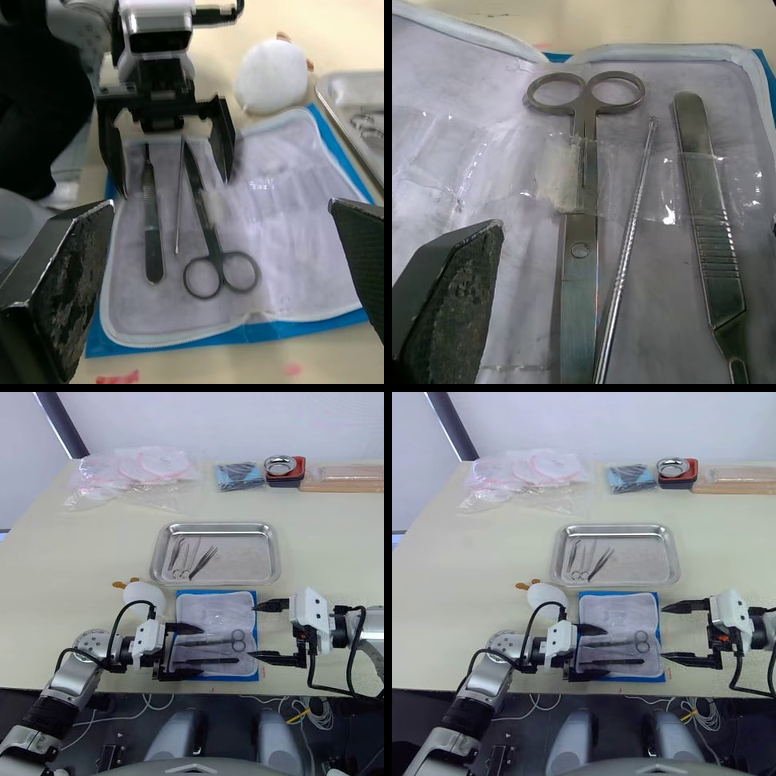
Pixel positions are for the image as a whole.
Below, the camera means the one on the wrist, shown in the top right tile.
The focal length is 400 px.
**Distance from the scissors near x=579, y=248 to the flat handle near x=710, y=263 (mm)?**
~33 mm.

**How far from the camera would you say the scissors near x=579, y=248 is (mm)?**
~105 mm.

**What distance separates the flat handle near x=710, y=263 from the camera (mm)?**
~99 mm.

